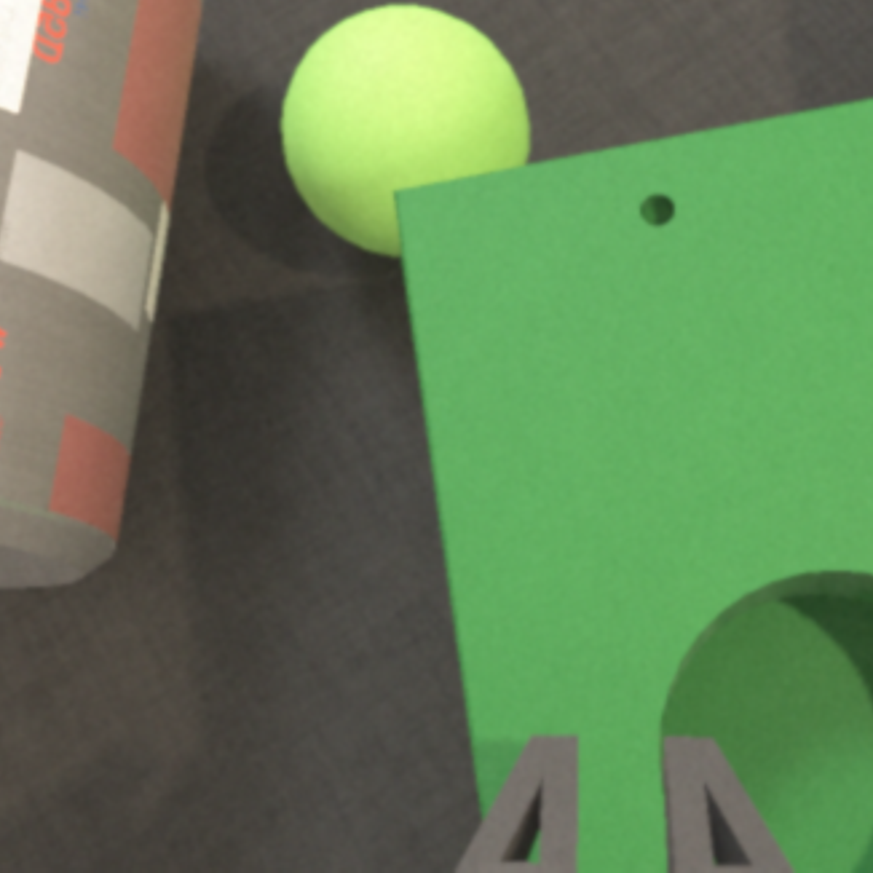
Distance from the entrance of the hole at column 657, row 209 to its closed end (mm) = 3
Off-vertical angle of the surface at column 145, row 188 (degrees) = 0
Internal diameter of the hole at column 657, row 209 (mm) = 4
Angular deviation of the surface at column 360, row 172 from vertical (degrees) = 43
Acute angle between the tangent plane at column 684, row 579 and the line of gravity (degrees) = 90
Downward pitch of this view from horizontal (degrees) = 72
